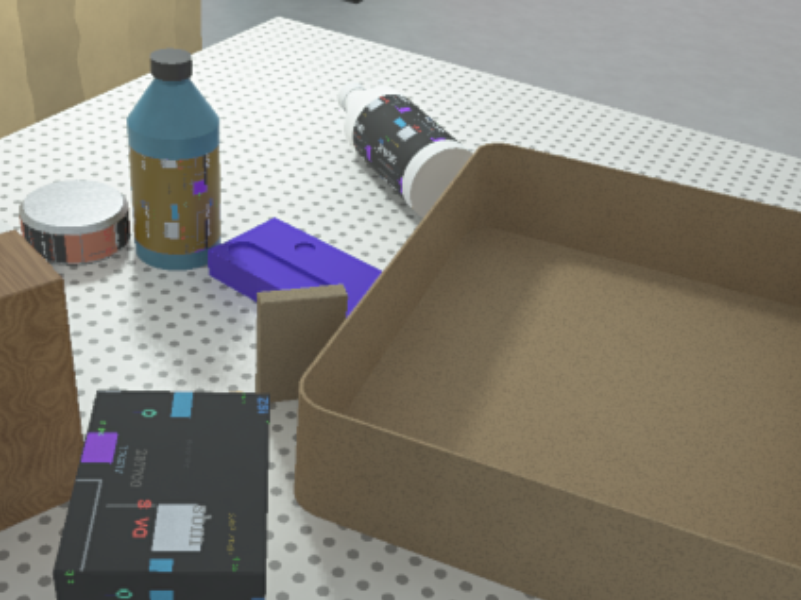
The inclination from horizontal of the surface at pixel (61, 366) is 90 deg.
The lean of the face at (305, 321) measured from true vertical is 0 deg.
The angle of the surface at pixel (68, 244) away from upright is 1 deg.
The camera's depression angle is 34 deg.
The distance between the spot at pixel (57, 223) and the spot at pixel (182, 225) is 3.8 inches.
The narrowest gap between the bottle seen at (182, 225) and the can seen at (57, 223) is 0.2 inches.
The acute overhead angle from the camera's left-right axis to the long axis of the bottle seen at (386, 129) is 63 deg.
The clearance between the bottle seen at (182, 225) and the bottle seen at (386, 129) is 6.3 inches.
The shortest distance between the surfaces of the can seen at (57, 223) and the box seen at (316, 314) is 7.8 inches.
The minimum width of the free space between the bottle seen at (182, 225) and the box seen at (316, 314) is 6.3 inches.
